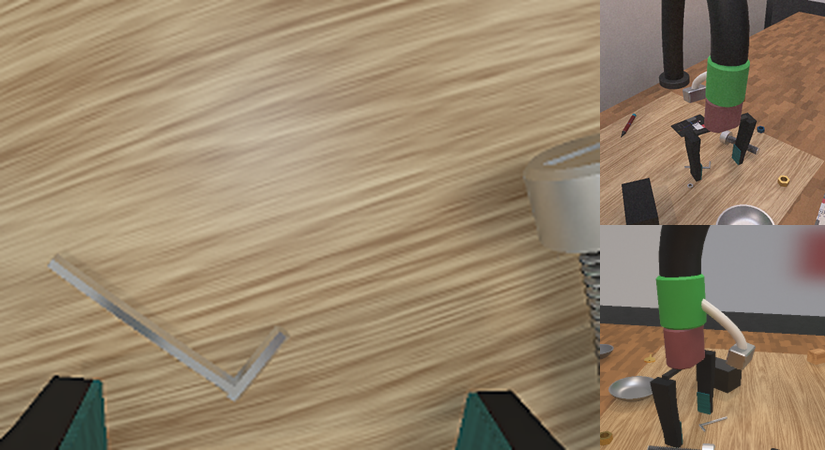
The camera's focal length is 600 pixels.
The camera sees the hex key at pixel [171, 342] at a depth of 12.7 centimetres.
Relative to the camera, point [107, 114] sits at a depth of 12.1 centimetres.
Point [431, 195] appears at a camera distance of 12.7 centimetres.
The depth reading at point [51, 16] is 11.7 centimetres.
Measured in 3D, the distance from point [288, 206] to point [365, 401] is 4.9 centimetres.
